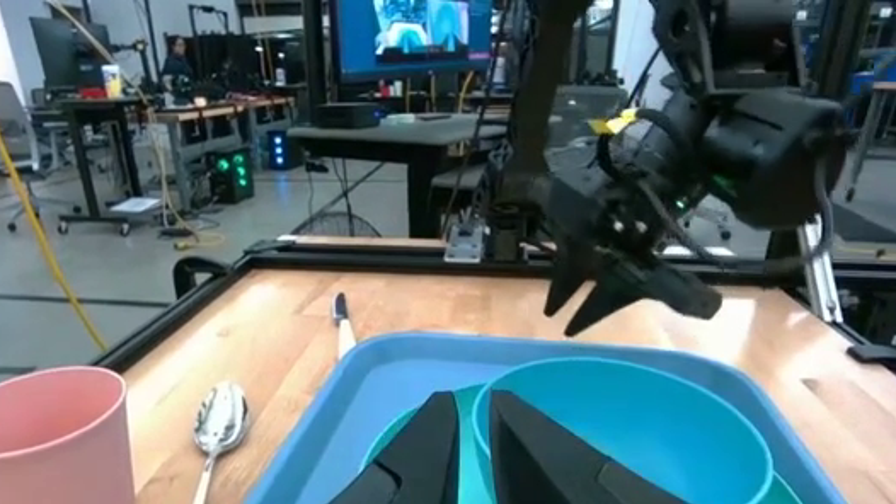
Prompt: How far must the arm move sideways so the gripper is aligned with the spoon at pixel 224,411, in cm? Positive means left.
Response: 16.0

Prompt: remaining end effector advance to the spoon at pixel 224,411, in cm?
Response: 27.9

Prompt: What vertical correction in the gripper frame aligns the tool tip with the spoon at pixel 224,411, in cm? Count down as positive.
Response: 16.3

